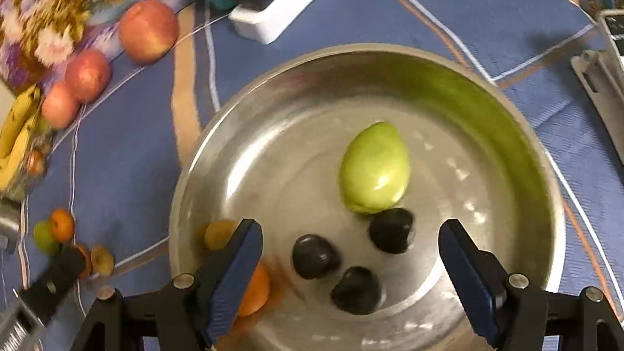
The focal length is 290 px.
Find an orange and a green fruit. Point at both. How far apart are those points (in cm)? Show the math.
Orange: pixel (256, 294), depth ≈ 14.3 cm
Green fruit: pixel (374, 171), depth ≈ 15.0 cm
Difference in the image plane ≈ 9.6 cm
Depth difference = 15.0 − 14.3 = 0.7 cm
Total distance = √(difference in the image plane² + depth difference²) = √(9.6² + 0.7²) = 9.6 cm
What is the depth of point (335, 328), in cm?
14.9
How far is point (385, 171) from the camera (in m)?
0.149
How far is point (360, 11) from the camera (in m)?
0.255
